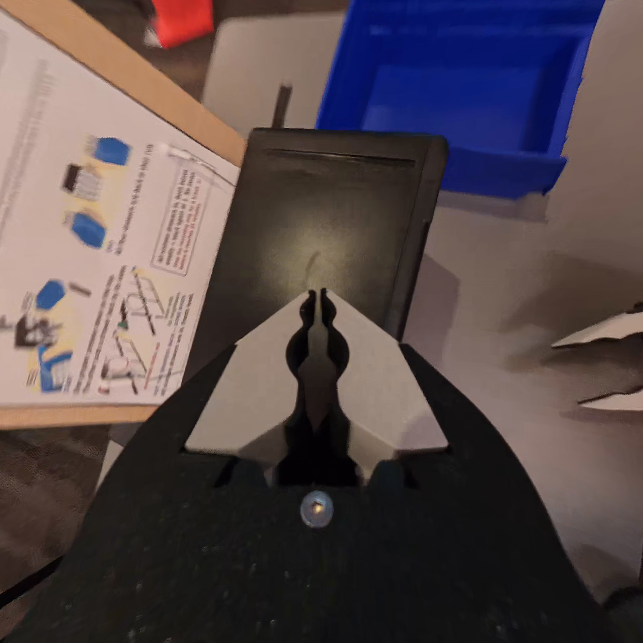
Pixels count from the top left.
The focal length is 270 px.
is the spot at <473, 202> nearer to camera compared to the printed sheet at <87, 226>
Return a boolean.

False

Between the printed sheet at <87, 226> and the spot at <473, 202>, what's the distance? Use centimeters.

It's about 45.8 centimeters.

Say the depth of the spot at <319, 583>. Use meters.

The depth is 0.041 meters.

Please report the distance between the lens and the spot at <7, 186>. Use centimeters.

About 20.1 centimeters.

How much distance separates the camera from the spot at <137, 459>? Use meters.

That's 0.061 meters.

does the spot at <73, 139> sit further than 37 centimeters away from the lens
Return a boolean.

False

